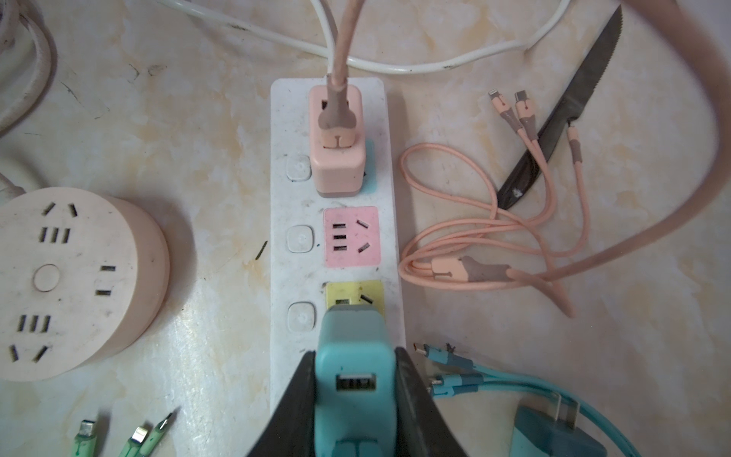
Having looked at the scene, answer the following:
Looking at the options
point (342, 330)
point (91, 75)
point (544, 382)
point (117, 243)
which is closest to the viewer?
point (342, 330)

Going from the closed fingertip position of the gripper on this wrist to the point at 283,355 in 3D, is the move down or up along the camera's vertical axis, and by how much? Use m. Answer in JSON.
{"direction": "down", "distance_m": 0.020}

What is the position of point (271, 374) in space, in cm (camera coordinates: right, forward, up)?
(-4.7, 14.2, -8.0)

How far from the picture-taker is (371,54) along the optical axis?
0.695ft

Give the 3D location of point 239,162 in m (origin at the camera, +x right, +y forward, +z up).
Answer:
(-0.087, 0.191, 0.040)

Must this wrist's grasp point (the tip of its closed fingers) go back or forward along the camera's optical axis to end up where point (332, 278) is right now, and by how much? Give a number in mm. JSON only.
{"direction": "forward", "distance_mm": 57}

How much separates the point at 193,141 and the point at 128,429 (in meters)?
0.180

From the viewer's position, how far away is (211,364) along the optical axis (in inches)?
6.59

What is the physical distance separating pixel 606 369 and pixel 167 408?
298 millimetres

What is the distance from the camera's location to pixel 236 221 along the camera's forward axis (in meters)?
0.184

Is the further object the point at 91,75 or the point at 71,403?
the point at 91,75

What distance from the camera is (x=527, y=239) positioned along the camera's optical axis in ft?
0.635

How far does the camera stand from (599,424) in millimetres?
174

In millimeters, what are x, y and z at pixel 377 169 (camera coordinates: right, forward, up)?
(14, 164, 30)

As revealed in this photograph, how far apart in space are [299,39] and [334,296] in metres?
0.194

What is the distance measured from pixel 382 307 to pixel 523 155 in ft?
0.521

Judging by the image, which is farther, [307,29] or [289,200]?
[307,29]

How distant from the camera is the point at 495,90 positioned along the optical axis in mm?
209

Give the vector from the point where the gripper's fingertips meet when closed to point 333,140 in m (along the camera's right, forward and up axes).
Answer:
(-0.010, 0.010, 0.081)

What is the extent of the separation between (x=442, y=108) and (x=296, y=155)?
0.411 feet

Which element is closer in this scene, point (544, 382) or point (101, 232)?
point (101, 232)

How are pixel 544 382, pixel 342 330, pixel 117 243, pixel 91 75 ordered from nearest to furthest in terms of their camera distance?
pixel 342 330, pixel 117 243, pixel 544 382, pixel 91 75

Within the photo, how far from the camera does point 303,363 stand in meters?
0.086

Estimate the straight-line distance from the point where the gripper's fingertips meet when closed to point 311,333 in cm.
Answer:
5.8

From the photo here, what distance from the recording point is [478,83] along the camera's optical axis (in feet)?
0.697

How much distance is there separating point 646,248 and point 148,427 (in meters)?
0.370

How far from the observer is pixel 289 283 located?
150mm
